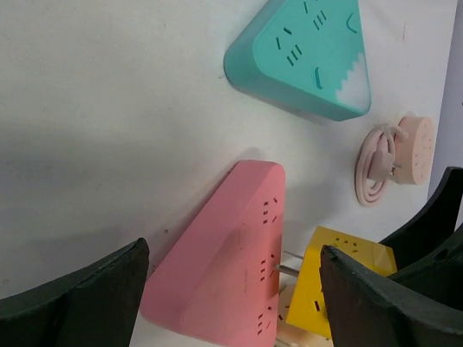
1. Does moving the yellow plug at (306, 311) leftward, as the camera sees it, eat into the gap between it and the pink triangular power strip?
a: yes
b: no
a
2. If the pink triangular power strip is dragged toward the yellow plug, which side of the pink triangular power strip leads, right or left?
a: left
b: right
b
